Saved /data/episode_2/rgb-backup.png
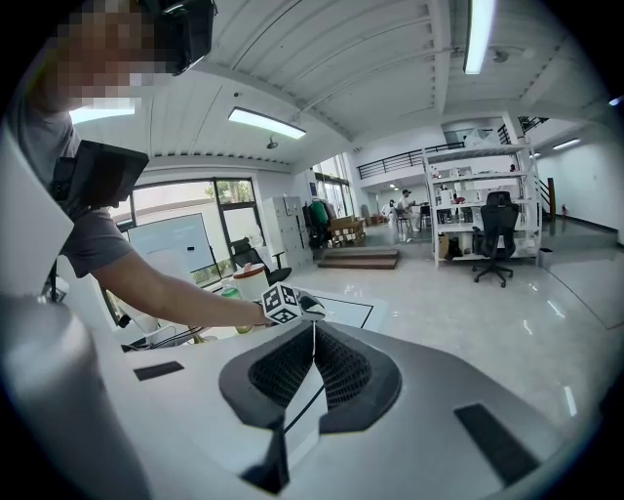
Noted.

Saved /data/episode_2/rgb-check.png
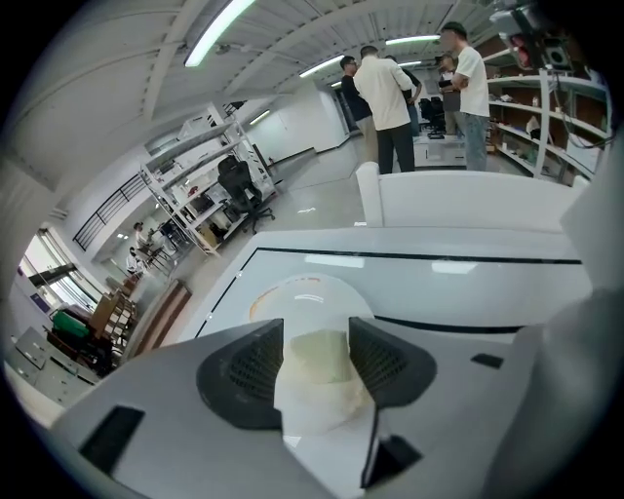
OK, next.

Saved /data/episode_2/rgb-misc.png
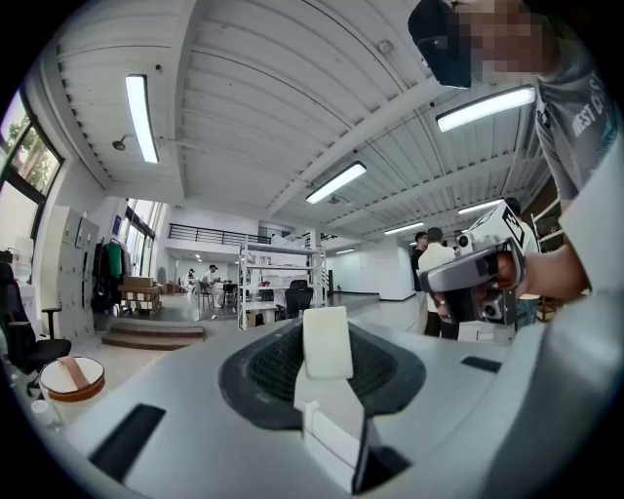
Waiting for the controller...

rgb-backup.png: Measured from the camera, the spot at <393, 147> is 5.82 meters away.
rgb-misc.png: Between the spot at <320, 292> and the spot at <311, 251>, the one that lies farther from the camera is the spot at <320, 292>.
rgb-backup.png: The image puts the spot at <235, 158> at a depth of 2.71 meters.
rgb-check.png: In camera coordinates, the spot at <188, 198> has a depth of 1.79 meters.
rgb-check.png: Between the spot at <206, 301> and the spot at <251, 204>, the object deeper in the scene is the spot at <251, 204>.
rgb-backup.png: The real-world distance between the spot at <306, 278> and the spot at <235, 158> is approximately 3.06 meters.
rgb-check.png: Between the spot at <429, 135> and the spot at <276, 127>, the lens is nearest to the spot at <429, 135>.
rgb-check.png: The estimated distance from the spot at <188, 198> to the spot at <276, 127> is 5.14 meters.
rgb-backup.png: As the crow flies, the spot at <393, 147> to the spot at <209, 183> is 7.81 meters.
